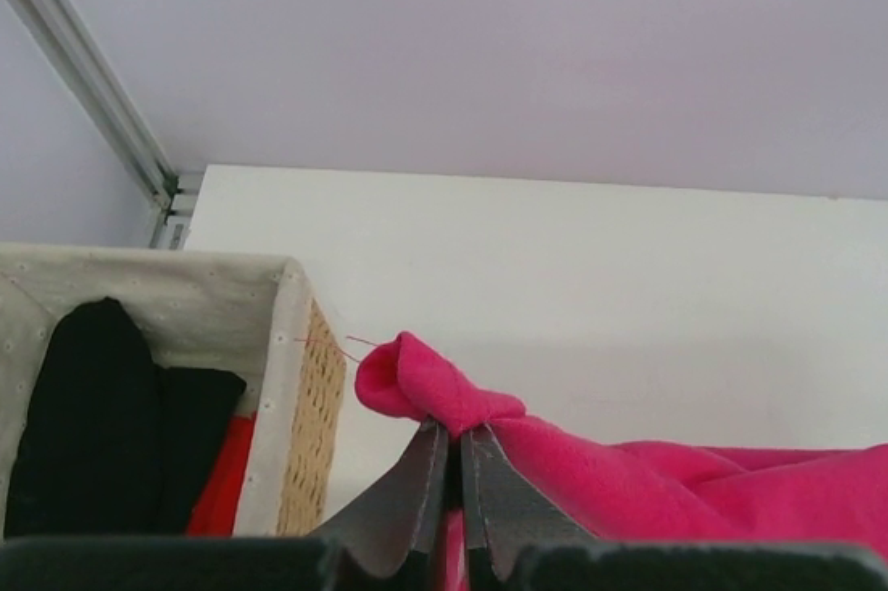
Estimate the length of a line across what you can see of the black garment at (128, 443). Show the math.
Real size ~ 15.5 cm
Endpoints: (30, 406), (209, 475)
Size in pixels = sqrt((209 - 30)**2 + (475 - 406)**2) = 192 px
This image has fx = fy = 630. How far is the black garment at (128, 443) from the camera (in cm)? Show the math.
Depth = focal length * real size / size in pixels = 630 * 15.5 / 192 = 50.9 cm
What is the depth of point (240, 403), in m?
0.54
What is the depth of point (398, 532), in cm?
8.0
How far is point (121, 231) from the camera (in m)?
0.67
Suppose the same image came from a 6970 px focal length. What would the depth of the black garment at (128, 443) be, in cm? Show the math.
Depth = focal length * real size / size in pixels = 6970 * 15.5 / 192 = 562.7 cm
